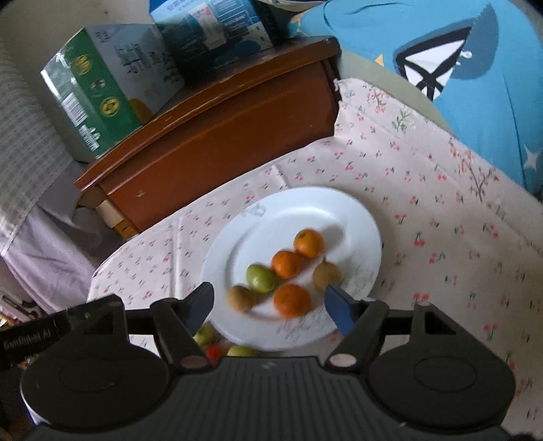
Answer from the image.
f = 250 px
1. Is the surface at 133,62 in front of the surface at 118,70, as seen from the camera?
no
2. What's the camera's distance to the surface at 334,205? Use a full sentence.
Seen from the camera, the surface at 334,205 lies at a depth of 28.9 cm.
3. Am I right that the surface at 150,223 is closer to the camera than the surface at 269,118, or not?
no
4. What depth would a depth sensor at the camera report for the surface at 245,126? Use a full sentence.
The distance from the camera to the surface at 245,126 comes out to 37.3 cm.
5. Let me know the depth of the surface at 254,301. Use a full sentence.
From the lens, the surface at 254,301 is about 24.3 cm away.
6. Find the real distance, not the image one, between the surface at 150,223 and the surface at 269,118. Use a full sentence.
The straight-line distance between the surface at 150,223 and the surface at 269,118 is 29.5 cm.
7. Can you estimate how far the surface at 118,70 is from the surface at 245,126? Use a full sentence.
The distance from the surface at 245,126 to the surface at 118,70 is 22.7 cm.
8. How far is the surface at 133,62 away from the surface at 334,205? Use a full sentence.
The segment joining the surface at 133,62 and the surface at 334,205 has a length of 40.3 cm.
